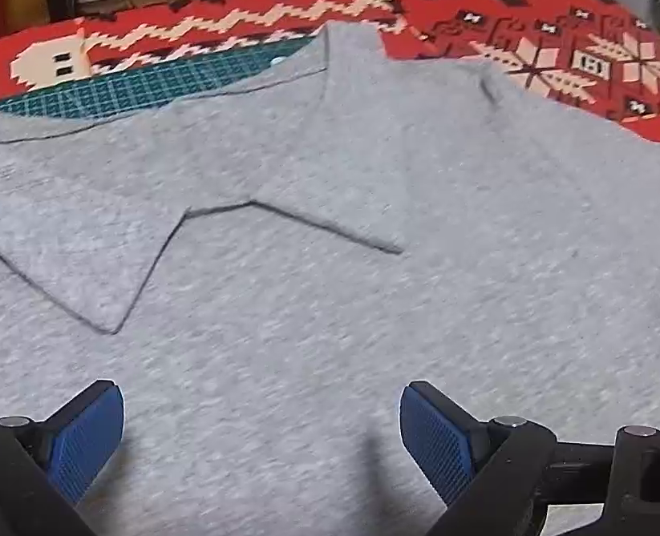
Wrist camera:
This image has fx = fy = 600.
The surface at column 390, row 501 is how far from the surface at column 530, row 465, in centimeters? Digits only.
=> 11.3
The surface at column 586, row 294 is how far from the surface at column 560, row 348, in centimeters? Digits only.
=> 3.6
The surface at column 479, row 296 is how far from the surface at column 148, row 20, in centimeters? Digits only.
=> 29.6
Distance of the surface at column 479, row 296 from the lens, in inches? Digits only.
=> 9.9
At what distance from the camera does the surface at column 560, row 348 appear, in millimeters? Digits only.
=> 240
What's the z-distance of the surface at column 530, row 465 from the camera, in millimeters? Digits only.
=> 90
